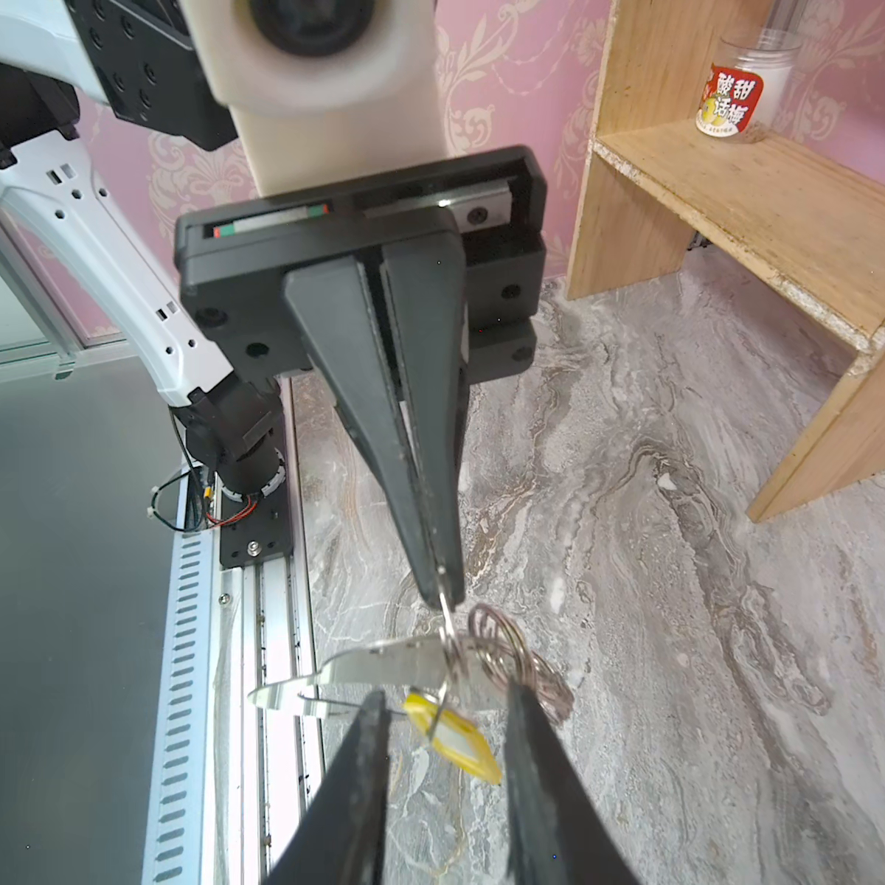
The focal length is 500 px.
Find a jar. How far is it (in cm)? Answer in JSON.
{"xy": [754, 63], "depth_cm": 52.2}
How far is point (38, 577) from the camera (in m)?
0.493
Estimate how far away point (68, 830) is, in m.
0.365
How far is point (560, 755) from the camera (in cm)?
7.5
